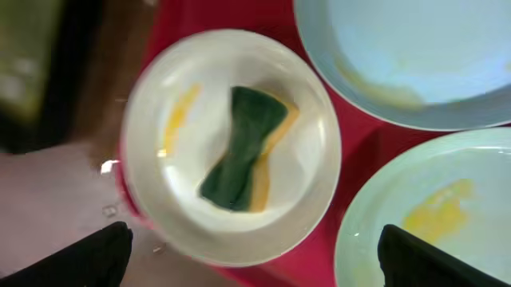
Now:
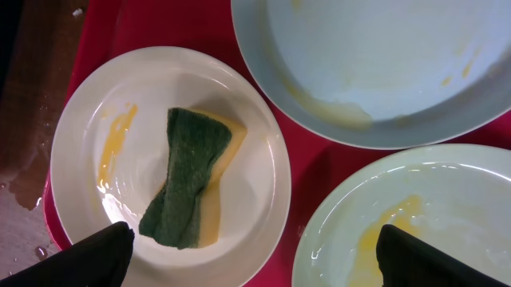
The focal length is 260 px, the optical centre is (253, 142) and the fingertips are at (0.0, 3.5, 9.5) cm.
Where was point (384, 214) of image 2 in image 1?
[431, 196]
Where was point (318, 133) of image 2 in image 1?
[369, 113]
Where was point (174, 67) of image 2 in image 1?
[236, 50]
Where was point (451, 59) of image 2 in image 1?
out of view
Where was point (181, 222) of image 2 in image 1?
[236, 187]
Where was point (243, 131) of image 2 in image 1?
[297, 110]
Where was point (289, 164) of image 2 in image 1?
[340, 142]
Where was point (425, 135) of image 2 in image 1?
[481, 120]
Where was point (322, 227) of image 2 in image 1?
[366, 206]
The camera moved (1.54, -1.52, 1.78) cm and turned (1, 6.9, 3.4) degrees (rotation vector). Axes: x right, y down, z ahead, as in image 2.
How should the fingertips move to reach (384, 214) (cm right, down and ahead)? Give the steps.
Match in image 1: (431, 196)
Lens distortion: small
With the camera's turn undone = (431, 196) rotated by (-1, -6.9, -3.4) degrees = (392, 188)
Disparity in y = 188 - 214 = -26 px
Pixels from centre = 188 - 142 = 46 px
Depth = (focal length * move down - pixels from centre * move ahead) / disparity = (260 * (-1.52) - 46 * 1.78) / (-26) = (-395.2 - 81.88) / (-26) = -477.08 / (-26) = 18.3 cm
Right of the camera = (x - centre x) * depth / focal length = (384 - 253) * 18.3 / 260 = 9.2 cm
Down from the camera = (y - centre y) * depth / focal length = (214 - 142) * 18.3 / 260 = 5.1 cm
Offset = (right, down, depth) - fingertips = (9.2, 5.1, 18.3) - (0.0, 3.5, 9.5) = (9.2, 1.6, 8.8) cm
Between the fingers? no
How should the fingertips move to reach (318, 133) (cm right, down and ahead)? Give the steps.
Match in image 1: (369, 113)
Lens distortion: small
With the camera's turn undone = (369, 113) rotated by (-1, -6.9, -3.4) degrees = (331, 113)
Disparity in y = 113 - 133 = -20 px
Pixels from centre = 113 - 142 = -29 px
Depth = (focal length * move down - pixels from centre * move ahead) / disparity = (260 * (-1.52) - (-29) * 1.78) / (-20) = (-395.2 - (-51.62)) / (-20) = -343.58 / (-20) = 17.2 cm
Right of the camera = (x - centre x) * depth / focal length = (318 - 253) * 17.2 / 260 = 4.3 cm
Down from the camera = (y - centre y) * depth / focal length = (133 - 142) * 17.2 / 260 = -0.6 cm
Offset = (right, down, depth) - fingertips = (4.3, -0.6, 17.2) - (0.0, 3.5, 9.5) = (4.3, -4.1, 7.7) cm
Between the fingers? no
